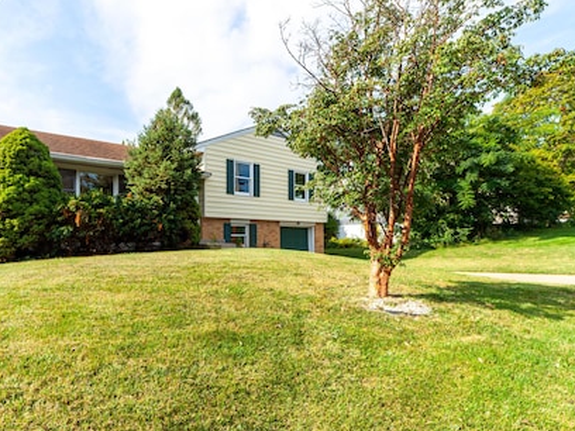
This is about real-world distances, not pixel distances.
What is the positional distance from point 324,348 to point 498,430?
1.44m

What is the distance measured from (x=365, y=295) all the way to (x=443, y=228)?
15.9 meters

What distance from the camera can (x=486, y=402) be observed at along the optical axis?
2989mm

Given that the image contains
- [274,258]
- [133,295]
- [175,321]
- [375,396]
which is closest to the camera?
[375,396]

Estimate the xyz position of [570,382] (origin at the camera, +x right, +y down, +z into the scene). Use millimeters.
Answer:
(2530, 1548, 3512)

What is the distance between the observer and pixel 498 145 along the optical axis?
19.6 meters

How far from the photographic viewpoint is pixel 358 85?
4451 mm

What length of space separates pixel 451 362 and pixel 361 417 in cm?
146

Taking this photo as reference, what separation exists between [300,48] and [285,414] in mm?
4588

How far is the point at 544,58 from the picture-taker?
435 centimetres

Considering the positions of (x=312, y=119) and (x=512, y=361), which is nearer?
(x=512, y=361)

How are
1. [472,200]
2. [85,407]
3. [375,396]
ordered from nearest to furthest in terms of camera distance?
[85,407] → [375,396] → [472,200]

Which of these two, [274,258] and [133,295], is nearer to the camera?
[133,295]

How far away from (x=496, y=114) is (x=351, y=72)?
18.5m

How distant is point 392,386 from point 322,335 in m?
0.95

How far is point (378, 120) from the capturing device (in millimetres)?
4841

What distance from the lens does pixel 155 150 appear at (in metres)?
11.1

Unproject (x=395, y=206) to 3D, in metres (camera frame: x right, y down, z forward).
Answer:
(1.44, -0.11, 5.02)

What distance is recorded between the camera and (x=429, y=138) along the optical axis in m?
4.83

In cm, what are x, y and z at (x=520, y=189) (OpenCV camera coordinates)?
(1190, -129, 2005)

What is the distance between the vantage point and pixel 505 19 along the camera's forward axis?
448 cm

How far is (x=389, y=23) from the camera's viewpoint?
4.75m

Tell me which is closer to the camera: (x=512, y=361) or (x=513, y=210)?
(x=512, y=361)
